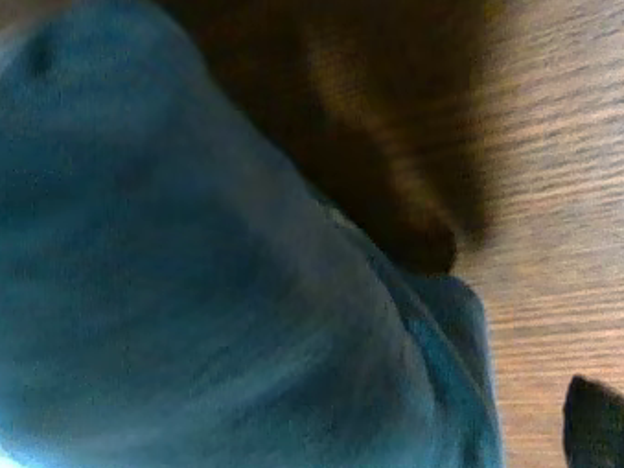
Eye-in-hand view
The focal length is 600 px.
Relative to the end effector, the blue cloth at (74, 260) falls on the left.
